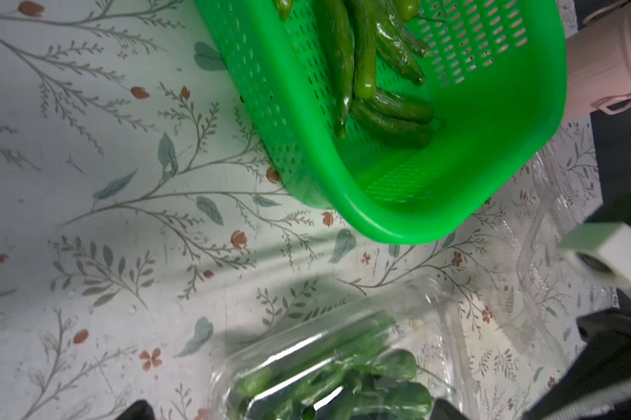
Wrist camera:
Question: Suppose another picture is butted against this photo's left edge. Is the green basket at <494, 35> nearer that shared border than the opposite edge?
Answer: no

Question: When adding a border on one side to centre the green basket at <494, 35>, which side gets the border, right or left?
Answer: right

